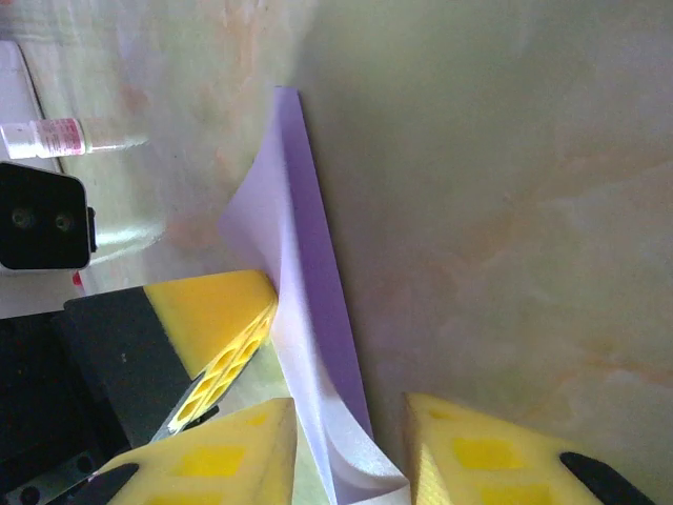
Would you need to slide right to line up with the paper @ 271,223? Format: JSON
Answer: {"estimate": false}
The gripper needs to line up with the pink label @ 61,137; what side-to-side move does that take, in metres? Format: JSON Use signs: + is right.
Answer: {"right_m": -0.225}
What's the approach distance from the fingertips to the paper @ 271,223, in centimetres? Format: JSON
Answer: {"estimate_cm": 6.4}
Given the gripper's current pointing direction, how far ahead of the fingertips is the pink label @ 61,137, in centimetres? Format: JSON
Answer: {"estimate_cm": 26.4}
